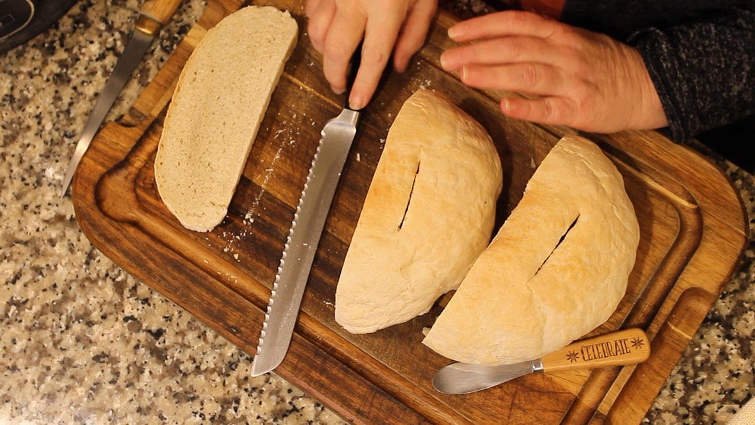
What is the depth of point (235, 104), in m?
0.72
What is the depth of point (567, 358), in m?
0.69
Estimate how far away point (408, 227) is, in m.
0.67
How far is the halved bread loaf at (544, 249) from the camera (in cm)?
65.9
